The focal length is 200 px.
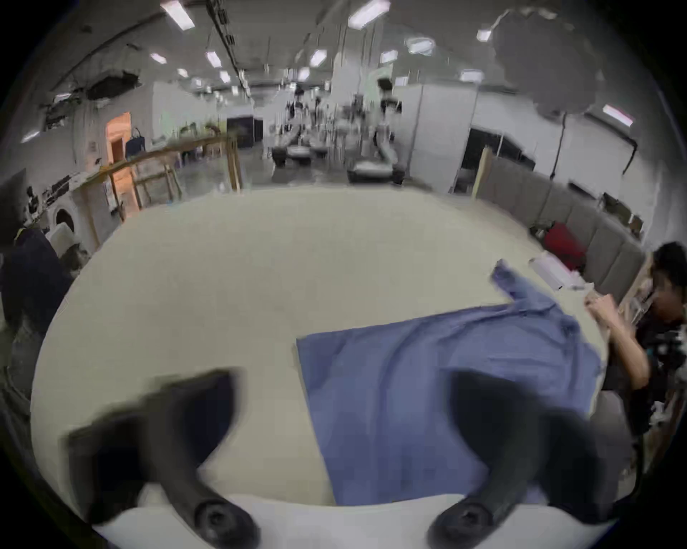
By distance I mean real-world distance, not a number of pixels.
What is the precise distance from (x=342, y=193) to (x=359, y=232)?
358 mm

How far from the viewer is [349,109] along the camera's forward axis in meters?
1.68

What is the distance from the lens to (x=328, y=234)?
499 mm

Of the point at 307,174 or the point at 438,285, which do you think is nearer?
the point at 438,285

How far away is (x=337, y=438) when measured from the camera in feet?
0.54

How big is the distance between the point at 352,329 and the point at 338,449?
163 millimetres

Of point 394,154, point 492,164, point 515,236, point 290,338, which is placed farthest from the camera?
point 394,154

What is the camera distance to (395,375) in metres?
0.23

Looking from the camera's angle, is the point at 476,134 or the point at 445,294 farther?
the point at 476,134

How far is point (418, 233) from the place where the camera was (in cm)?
56.5

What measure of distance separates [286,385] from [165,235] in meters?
0.58

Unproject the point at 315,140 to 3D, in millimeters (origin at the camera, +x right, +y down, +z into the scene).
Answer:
(-654, -3103, 3993)

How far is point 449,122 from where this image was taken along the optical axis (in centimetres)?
205.3

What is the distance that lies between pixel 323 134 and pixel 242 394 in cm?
501.2

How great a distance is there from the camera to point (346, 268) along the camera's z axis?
1.299ft

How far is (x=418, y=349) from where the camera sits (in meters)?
0.26

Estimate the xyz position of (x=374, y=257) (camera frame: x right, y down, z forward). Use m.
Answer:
(0.067, -0.039, 0.439)

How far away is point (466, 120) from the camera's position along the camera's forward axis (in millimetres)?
1827

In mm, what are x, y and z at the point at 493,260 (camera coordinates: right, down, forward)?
(445, -43, 499)

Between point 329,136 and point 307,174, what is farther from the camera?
point 329,136

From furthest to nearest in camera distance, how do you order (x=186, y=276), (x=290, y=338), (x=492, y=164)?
(x=492, y=164)
(x=186, y=276)
(x=290, y=338)

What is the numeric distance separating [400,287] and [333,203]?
444 mm

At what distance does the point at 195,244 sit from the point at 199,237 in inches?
1.52
